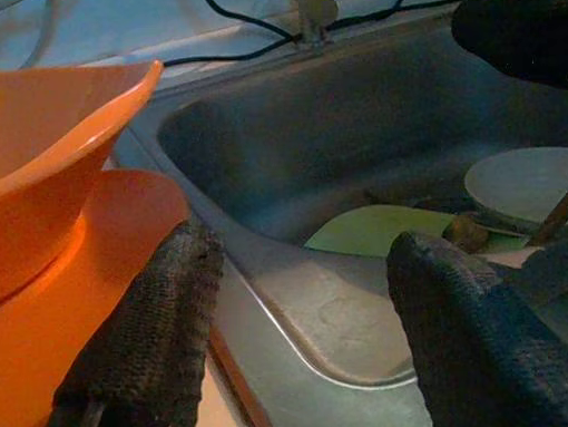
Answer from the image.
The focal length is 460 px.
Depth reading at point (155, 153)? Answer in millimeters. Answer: 334
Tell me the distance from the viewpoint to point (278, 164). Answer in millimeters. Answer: 508
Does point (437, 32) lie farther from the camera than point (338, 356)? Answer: Yes
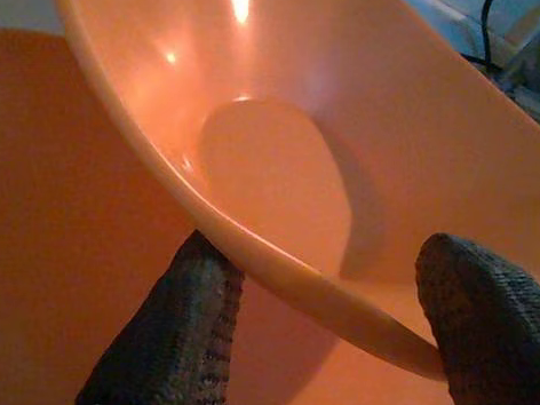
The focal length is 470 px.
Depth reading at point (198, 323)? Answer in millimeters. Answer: 67
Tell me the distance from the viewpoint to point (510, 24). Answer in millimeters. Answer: 500
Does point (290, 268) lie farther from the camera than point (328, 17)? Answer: No
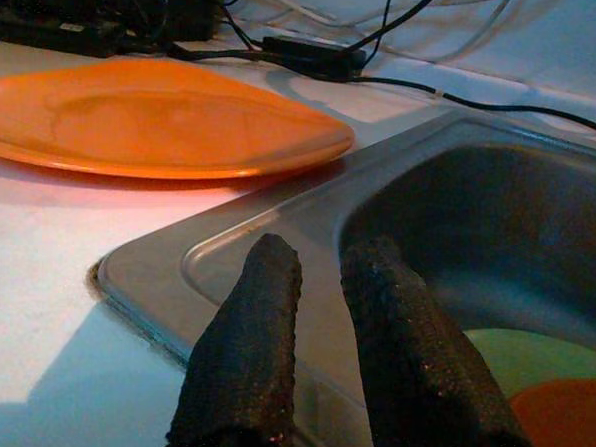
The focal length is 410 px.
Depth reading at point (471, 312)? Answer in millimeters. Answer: 418
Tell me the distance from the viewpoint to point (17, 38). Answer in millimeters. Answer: 469
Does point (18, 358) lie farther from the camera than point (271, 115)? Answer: No
